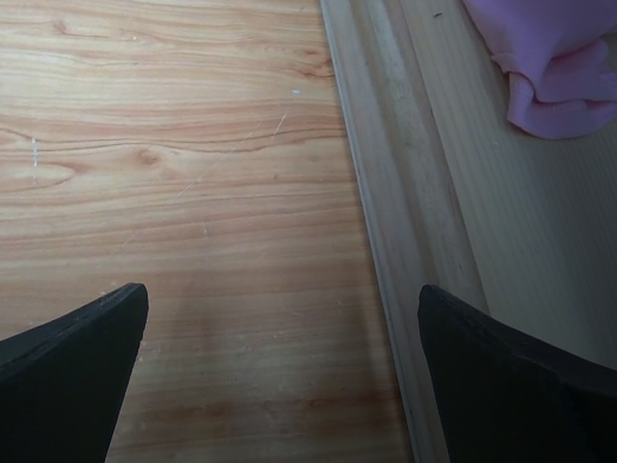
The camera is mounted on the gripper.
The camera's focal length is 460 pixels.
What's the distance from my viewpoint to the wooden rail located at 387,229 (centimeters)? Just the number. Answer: 19.7
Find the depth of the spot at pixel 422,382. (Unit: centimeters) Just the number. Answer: 17.4
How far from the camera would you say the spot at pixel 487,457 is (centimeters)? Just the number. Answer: 9.6
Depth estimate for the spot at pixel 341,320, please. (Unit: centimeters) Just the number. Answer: 19.7
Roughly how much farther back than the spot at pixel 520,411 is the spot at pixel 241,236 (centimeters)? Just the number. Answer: 11.9
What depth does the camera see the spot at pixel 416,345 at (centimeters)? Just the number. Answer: 17.6
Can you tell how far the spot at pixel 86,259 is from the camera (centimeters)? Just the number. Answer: 18.3
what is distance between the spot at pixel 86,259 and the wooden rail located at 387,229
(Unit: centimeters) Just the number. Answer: 12.4
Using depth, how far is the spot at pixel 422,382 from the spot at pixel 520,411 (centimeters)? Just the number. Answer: 9.5
